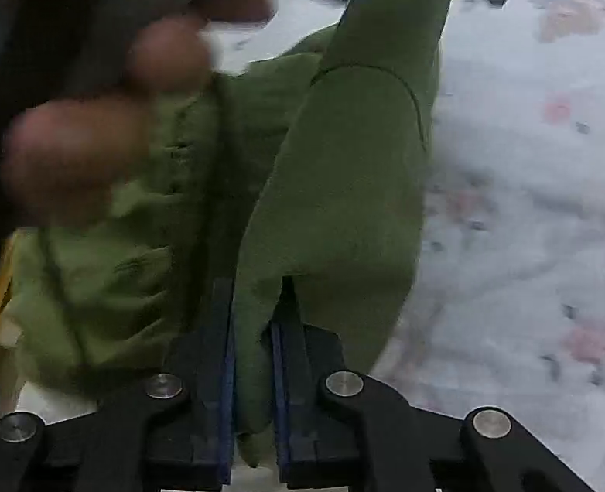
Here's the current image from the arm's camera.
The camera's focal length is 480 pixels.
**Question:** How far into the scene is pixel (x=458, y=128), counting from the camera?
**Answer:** 24.4 centimeters.

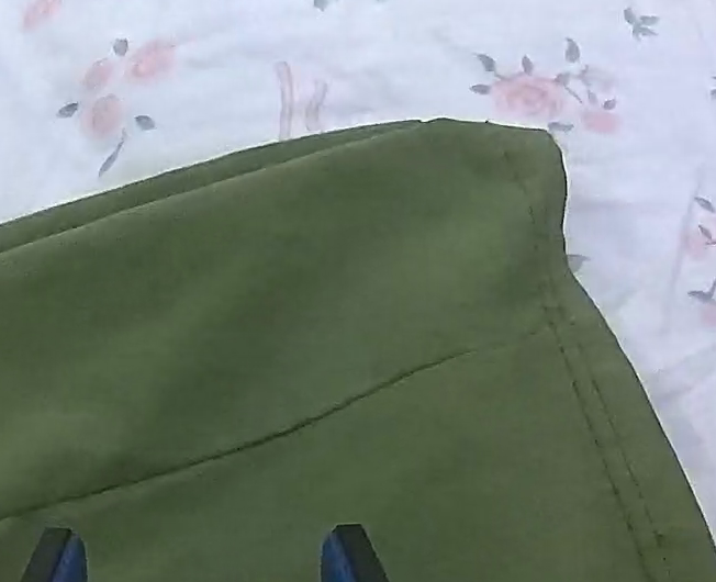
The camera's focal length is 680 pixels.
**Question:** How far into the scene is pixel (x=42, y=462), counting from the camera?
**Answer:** 16.9 centimeters.

